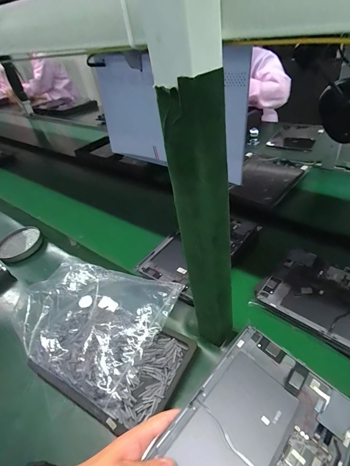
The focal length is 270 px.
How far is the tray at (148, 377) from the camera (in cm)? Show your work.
Opposite edges: (43, 379), (197, 345)
Physical size ~ 25.2 cm
Apparent size = sqrt((197 - 43)**2 + (379 - 345)**2) = 158 px
Distance from the camera = focal length * physical size / apparent size = 270 * 25.2 / 158 = 43.1 cm
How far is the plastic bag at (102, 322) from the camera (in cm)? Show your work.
Opposite edges: (152, 280), (93, 399)
Physical size ~ 24.4 cm
Apparent size = sqrt((152 - 93)**2 + (399 - 280)**2) = 133 px
Distance from the camera = focal length * physical size / apparent size = 270 * 24.4 / 133 = 49.5 cm
